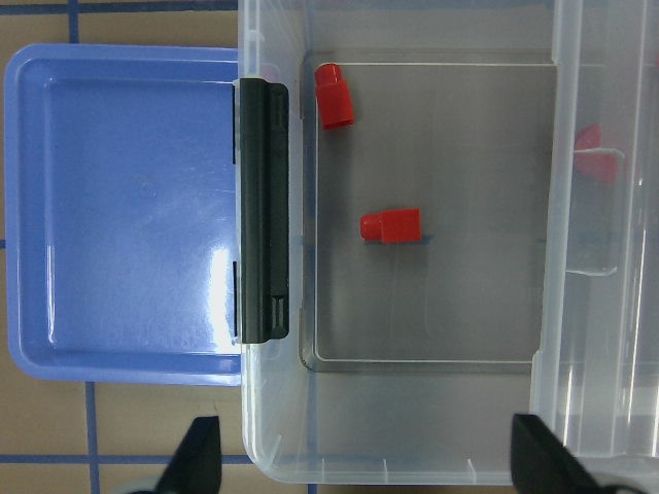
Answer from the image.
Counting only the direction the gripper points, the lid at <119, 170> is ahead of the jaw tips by 0.346 m.
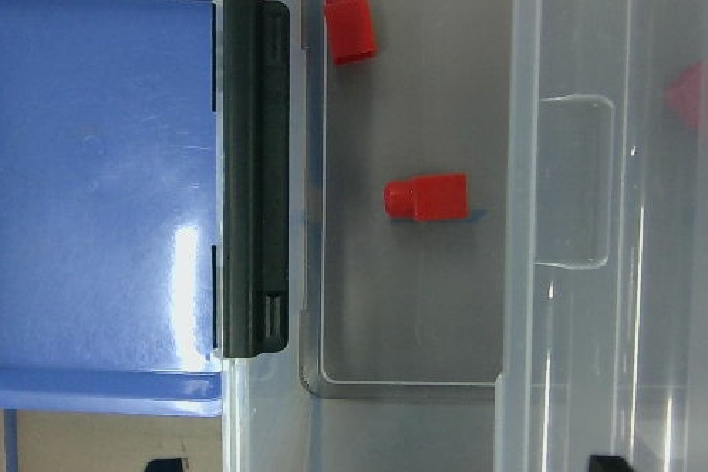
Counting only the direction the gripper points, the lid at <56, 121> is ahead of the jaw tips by 0.346 m.
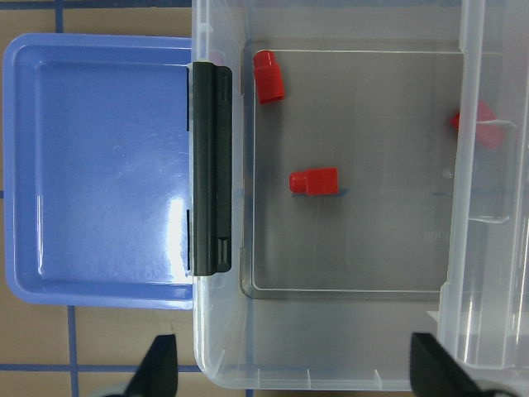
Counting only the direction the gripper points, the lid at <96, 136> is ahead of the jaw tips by 0.344 m.
